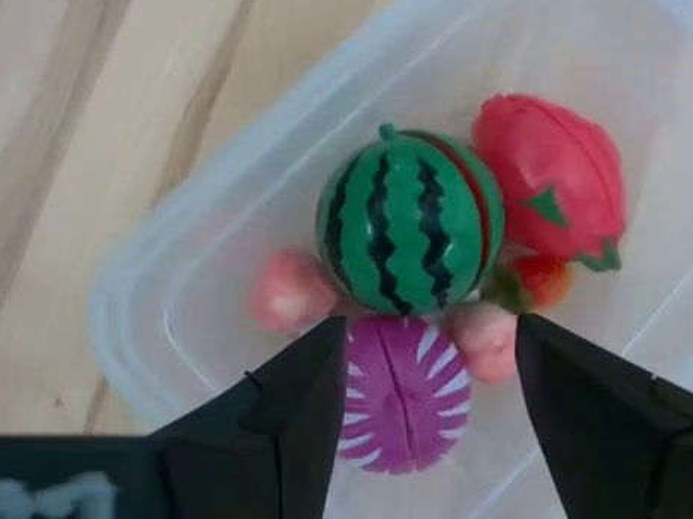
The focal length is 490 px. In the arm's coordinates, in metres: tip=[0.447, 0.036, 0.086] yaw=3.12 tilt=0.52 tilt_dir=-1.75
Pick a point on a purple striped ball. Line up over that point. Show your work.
Purple striped ball: at (405, 387)
Going straight down, the gripper lands at: (402, 331)
Gap right in the image ≈ 0.001 m
Gap up in the image ≈ -0.018 m
Image right, in the arm's axes = (cos(yaw), sin(yaw)) = (cos(3.12), sin(3.12)) = (-1.000, 0.022)
Image up, in the arm's axes = (-sin(yaw), cos(yaw)) = (-0.022, -1.000)
Move = gap right × image right + gap up × image up = 0.001 × (-1.000, 0.022) + (-0.018) × (-0.022, -1.000) = (-0.001, 0.018) m
Target = tip + move = (0.447, 0.036) + (-0.001, 0.018) = (0.446, 0.054) m
Length of the move = √((-0.001)² + 0.018²) = 0.018 m
Lined up already (within 0.02 m)? 0.018 < 0.02, so yes
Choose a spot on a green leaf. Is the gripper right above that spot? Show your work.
Green leaf: at (548, 207)
Going straight down, the gripper lands at: (402, 331)
Gap right in the image ≈ 0.049 m
Gap up in the image ≈ 0.041 m
Image right, in the arm's axes = (cos(yaw), sin(yaw)) = (cos(3.12), sin(3.12)) = (-1.000, 0.022)
Image up, in the arm's axes = (-sin(yaw), cos(yaw)) = (-0.022, -1.000)
Move = gap right × image right + gap up × image up = 0.049 × (-1.000, 0.022) + 0.041 × (-0.022, -1.000) = (-0.050, -0.040) m
Target = tip + move = (0.447, 0.036) + (-0.050, -0.040) = (0.397, -0.004) m
Length of the move = √((-0.050)² + (-0.040)²) = 0.064 m
Lined up (within 0.02 m)? 0.064 ≥ 0.02, so no
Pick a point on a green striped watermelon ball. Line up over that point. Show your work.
Green striped watermelon ball: at (410, 237)
Going straight down, the gripper lands at: (402, 331)
Gap right in the image ≈ -0.001 m
Gap up in the image ≈ 0.027 m
Image right, in the arm's axes = (cos(yaw), sin(yaw)) = (cos(3.12), sin(3.12)) = (-1.000, 0.022)
Image up, in the arm's axes = (-sin(yaw), cos(yaw)) = (-0.022, -1.000)
Move = gap right × image right + gap up × image up = -0.001 × (-1.000, 0.022) + 0.027 × (-0.022, -1.000) = (0.000, -0.027) m
Target = tip + move = (0.447, 0.036) + (0.000, -0.027) = (0.447, 0.009) m
Length of the move = √(0.000² + (-0.027)²) = 0.027 m
Lined up already (within 0.02 m)? 0.027 ≥ 0.02, so no
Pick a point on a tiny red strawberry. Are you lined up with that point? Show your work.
Tiny red strawberry: at (542, 279)
Going straight down, the gripper lands at: (402, 331)
Gap right in the image ≈ 0.055 m
Gap up in the image ≈ 0.019 m
Image right, in the arm's axes = (cos(yaw), sin(yaw)) = (cos(3.12), sin(3.12)) = (-1.000, 0.022)
Image up, in the arm's axes = (-sin(yaw), cos(yaw)) = (-0.022, -1.000)
Move = gap right × image right + gap up × image up = 0.055 × (-1.000, 0.022) + 0.019 × (-0.022, -1.000) = (-0.055, -0.018) m
Target = tip + move = (0.447, 0.036) + (-0.055, -0.018) = (0.392, 0.018) m
Length of the move = √((-0.055)² + (-0.018)²) = 0.058 m
Lined up (within 0.02 m)? 0.058 ≥ 0.02, so no
